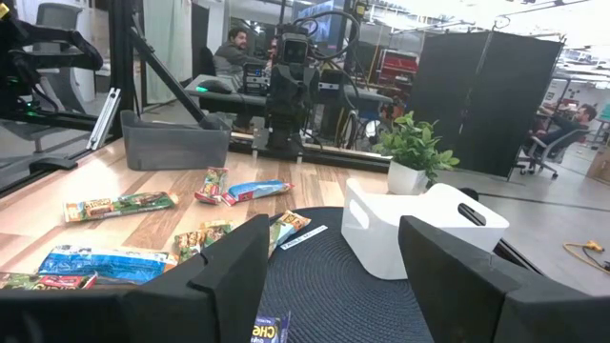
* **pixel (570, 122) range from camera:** 387 cm
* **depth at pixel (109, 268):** 30 cm
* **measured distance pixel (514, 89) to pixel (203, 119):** 383 cm
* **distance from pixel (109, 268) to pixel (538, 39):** 429 cm
